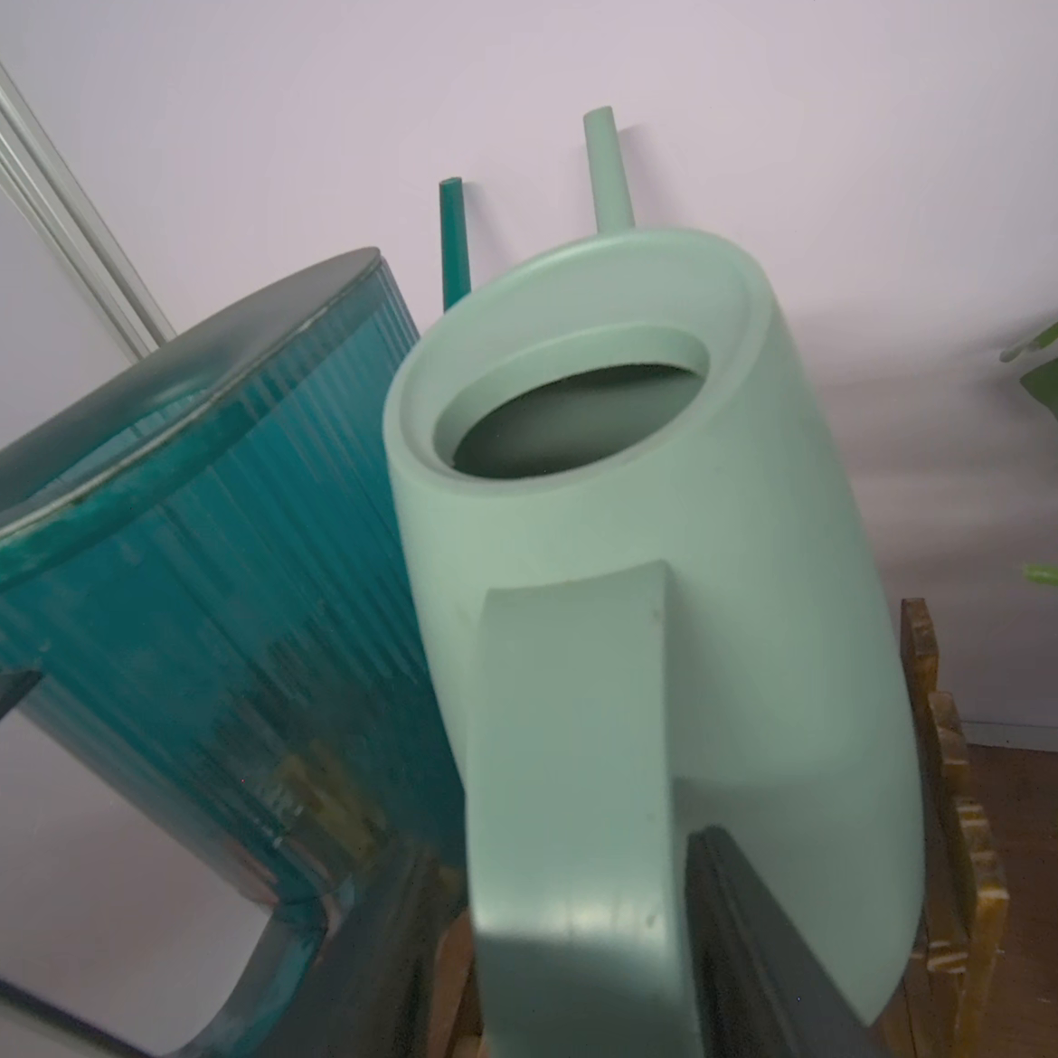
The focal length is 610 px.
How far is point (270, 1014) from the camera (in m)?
0.161
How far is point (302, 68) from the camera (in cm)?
33.1
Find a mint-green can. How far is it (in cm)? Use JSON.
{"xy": [634, 557], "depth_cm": 9.0}
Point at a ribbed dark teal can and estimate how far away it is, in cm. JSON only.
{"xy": [172, 575], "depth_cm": 13.7}
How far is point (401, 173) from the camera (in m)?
0.346
